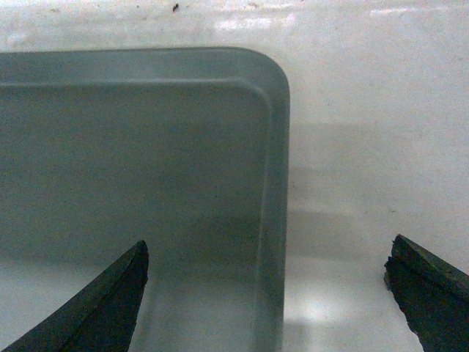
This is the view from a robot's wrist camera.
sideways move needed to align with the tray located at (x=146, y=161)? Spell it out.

left fifty-four millimetres

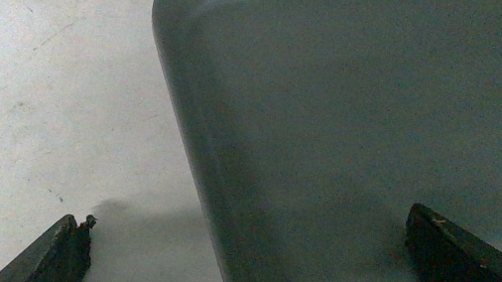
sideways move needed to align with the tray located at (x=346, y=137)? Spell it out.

right thirty-five millimetres

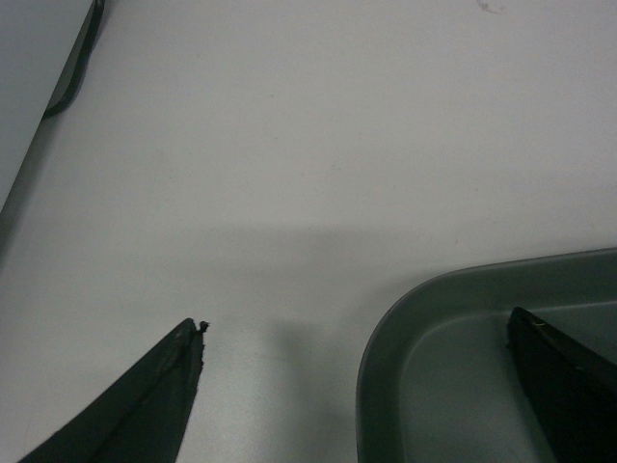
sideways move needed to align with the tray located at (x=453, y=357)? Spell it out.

right twenty-nine millimetres

